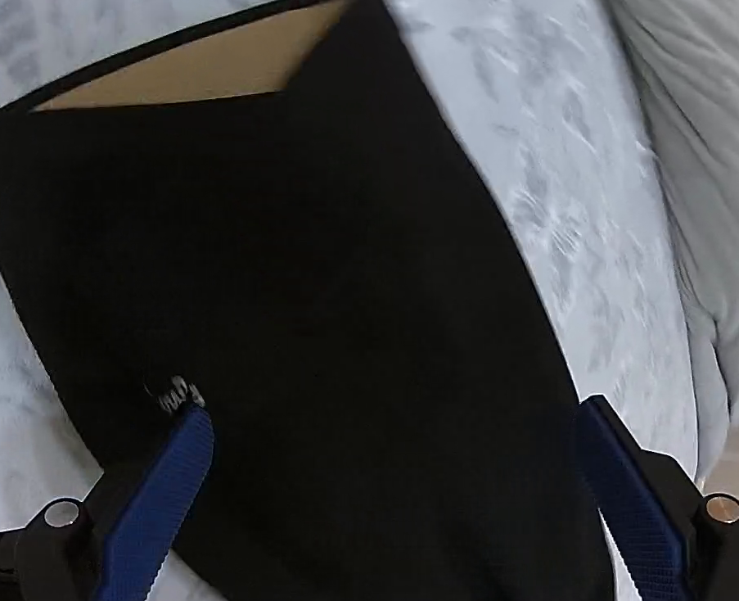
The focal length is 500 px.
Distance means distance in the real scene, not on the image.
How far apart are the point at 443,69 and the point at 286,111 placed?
13.7cm

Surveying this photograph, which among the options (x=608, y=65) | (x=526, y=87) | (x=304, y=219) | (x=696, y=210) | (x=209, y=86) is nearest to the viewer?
(x=209, y=86)

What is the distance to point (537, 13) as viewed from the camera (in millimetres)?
400

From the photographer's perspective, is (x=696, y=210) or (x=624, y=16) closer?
(x=624, y=16)

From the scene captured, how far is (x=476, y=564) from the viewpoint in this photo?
25.7 cm

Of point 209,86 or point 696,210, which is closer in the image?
point 209,86

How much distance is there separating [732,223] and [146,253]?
2.956 feet

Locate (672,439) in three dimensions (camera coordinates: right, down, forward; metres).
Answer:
(0.563, 0.269, 0.807)

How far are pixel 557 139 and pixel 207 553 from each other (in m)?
0.403

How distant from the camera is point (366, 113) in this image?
216 mm

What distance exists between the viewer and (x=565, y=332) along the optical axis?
395 mm

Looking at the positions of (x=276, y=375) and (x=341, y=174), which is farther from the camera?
(x=341, y=174)

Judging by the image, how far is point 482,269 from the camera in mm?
270

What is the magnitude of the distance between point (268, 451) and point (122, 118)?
0.124m

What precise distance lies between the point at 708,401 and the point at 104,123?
132.7cm

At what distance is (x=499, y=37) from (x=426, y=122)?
15.3 cm

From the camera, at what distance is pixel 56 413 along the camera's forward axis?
0.127m

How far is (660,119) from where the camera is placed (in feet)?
2.260

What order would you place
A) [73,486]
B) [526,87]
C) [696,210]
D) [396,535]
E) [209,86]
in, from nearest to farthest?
1. [73,486]
2. [209,86]
3. [396,535]
4. [526,87]
5. [696,210]

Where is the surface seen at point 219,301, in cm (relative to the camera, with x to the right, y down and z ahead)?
(-5.0, 0.1, 16.6)

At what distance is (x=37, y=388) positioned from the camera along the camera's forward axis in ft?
0.404

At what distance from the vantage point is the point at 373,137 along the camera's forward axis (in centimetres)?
21.7

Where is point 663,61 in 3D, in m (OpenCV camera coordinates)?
(0.443, -0.358, 0.613)
